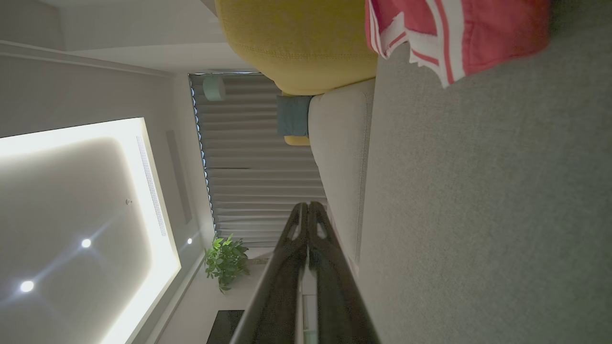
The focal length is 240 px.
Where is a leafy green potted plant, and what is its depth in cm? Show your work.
Position in the image: (226, 257)
Opposite edges: (207, 274), (243, 247)
Span in pixels = sqrt((243 - 207)^2 + (274 - 247)^2) = 45 px
Physical span: about 65.6 cm
Depth = focal length * physical span / span in pixels = 240 * 65.6 / 45 = 349.9 cm
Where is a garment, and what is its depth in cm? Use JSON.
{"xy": [468, 35], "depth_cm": 11.2}
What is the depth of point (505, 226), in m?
0.134
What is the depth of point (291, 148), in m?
3.754
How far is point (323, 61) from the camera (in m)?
0.499
